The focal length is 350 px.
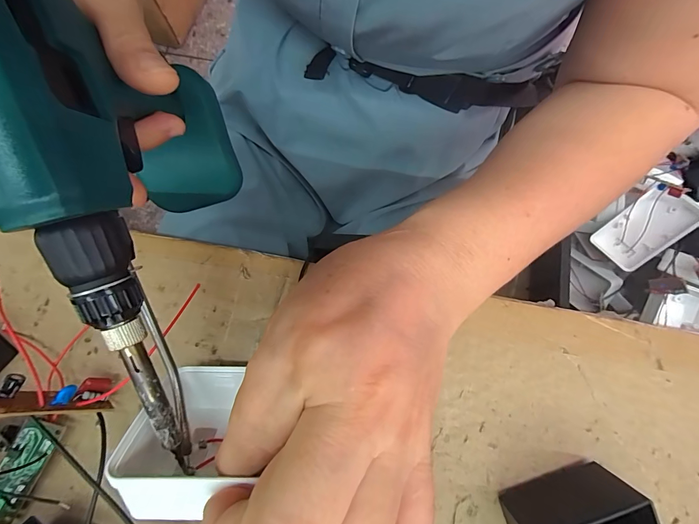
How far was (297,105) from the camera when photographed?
0.308 meters

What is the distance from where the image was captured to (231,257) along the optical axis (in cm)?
18.7

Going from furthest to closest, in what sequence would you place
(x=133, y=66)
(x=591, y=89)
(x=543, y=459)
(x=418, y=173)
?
1. (x=418, y=173)
2. (x=591, y=89)
3. (x=543, y=459)
4. (x=133, y=66)

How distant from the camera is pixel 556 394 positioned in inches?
6.68

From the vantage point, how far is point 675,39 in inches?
6.30

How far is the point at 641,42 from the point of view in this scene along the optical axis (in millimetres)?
166

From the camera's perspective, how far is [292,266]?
0.185 metres

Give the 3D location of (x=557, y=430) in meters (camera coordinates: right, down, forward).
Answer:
(0.099, 0.080, 0.166)

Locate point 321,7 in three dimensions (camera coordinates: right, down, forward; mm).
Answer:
(-15, -138, 186)

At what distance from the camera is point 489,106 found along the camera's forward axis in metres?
0.318

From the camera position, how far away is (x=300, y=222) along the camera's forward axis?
439mm

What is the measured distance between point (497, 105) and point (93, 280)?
13.38 inches

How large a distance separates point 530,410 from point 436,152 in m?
0.229

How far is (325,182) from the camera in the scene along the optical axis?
0.369 m

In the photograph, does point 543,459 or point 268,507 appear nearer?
point 268,507

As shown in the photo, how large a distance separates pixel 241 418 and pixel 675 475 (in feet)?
0.650

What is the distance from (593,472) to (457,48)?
217mm

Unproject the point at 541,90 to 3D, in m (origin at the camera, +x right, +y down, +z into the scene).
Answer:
(0.188, -0.169, 0.341)

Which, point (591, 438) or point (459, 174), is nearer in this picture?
point (591, 438)

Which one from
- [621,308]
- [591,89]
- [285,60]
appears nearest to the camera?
[591,89]

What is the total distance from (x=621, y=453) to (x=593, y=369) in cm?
3.8

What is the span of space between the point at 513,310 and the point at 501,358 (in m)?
0.025

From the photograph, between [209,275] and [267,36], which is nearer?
[209,275]
